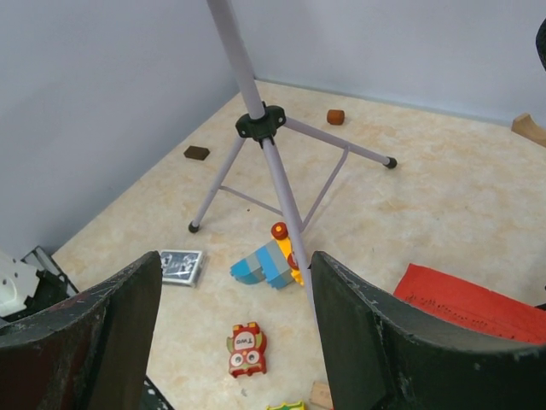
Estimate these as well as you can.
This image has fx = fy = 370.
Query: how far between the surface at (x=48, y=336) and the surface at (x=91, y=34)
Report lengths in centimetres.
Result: I'd say 85.2 cm.
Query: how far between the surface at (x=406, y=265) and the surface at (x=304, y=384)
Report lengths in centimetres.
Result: I'd say 22.4 cm.
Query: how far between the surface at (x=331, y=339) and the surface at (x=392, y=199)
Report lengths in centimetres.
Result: I'd say 55.6 cm.
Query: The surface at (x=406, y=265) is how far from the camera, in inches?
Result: I'd estimate 21.7 in.
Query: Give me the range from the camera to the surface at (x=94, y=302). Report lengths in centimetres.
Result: Roughly 8.7 cm from the viewpoint.
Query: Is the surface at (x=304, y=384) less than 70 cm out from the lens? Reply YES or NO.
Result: YES.
